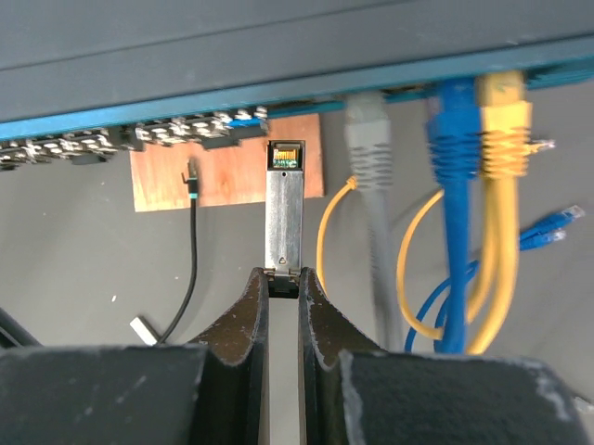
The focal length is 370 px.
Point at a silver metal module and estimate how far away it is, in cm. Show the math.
Location: (284, 198)
Opposite edges: (282, 274), (286, 140)
Span in the image = sqrt((286 - 282)^2 + (274 - 140)^2) = 134 px
True span ≈ 4.8 cm
Distance = focal length * true span / span in the image = 370 * 4.8 / 134 = 13.3 cm
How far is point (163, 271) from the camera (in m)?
0.437
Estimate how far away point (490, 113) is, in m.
0.109
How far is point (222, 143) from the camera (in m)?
0.134
